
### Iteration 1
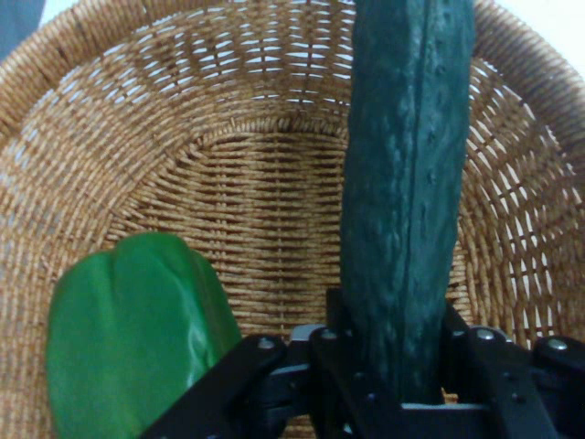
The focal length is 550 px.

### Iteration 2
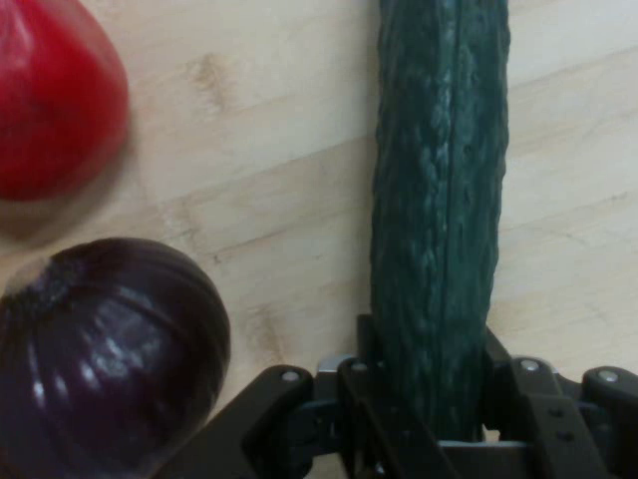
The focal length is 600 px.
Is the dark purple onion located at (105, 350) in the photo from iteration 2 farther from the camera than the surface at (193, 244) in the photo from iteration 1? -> Nope
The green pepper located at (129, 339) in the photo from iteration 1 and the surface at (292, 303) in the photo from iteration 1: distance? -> About 8.5 cm
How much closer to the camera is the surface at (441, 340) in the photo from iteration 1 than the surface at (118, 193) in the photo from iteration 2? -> 8.6 cm
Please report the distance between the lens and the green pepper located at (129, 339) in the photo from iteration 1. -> About 19.6 cm
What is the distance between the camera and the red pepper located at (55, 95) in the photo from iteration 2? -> About 18.6 cm
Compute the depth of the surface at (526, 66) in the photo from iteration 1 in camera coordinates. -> About 21.3 cm
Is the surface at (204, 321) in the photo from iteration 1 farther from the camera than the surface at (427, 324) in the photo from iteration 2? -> Yep
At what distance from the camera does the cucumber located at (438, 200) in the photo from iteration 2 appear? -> About 14.7 cm
